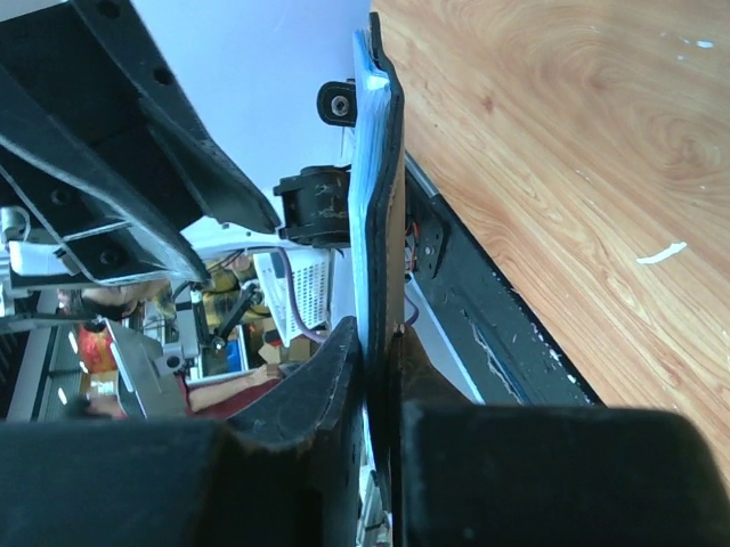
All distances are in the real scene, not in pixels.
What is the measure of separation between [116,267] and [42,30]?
3.75 inches

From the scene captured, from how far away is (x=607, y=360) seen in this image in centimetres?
30.8

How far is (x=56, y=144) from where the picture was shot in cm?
18.2

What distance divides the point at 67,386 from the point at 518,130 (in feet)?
16.609

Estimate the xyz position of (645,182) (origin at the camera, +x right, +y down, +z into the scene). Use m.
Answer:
(0.158, -0.051, 0.264)

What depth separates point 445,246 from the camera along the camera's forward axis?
0.512 m

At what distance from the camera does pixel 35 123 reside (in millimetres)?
182

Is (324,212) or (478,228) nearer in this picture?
(478,228)

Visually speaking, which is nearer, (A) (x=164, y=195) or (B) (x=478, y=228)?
(A) (x=164, y=195)

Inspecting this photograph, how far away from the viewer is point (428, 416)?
35mm

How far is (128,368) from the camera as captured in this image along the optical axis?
788 millimetres

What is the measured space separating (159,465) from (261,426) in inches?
1.47

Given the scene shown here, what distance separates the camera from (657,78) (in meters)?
0.249

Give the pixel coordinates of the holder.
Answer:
(382, 228)

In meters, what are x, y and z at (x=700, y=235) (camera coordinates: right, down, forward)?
(0.171, -0.019, 0.235)

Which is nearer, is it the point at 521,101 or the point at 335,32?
the point at 521,101

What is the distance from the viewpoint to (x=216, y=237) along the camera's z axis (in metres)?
0.539
